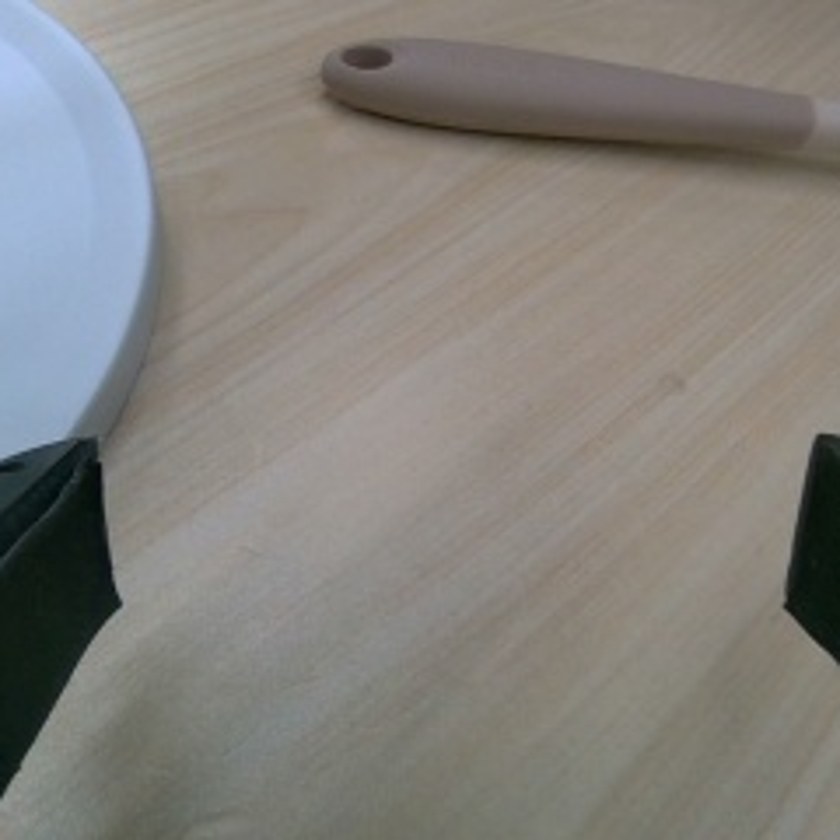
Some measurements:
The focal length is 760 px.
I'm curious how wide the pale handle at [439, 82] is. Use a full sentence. A gripper closing on the pale handle at [439, 82] needs an opening of about 0.8 inches.
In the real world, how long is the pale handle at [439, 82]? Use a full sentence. The physical length of the pale handle at [439, 82] comes to roughly 5.2 inches.
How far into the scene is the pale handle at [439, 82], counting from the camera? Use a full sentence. Seen from the camera, the pale handle at [439, 82] lies at a depth of 7.7 inches.
